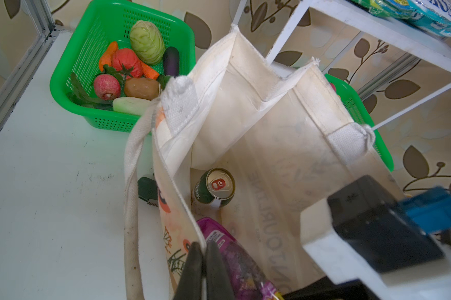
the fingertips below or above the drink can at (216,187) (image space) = below
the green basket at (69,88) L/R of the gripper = left
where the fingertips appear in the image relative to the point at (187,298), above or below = above
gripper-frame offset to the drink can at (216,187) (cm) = 2.3 right, then 8.7 down, then 17.3 forward
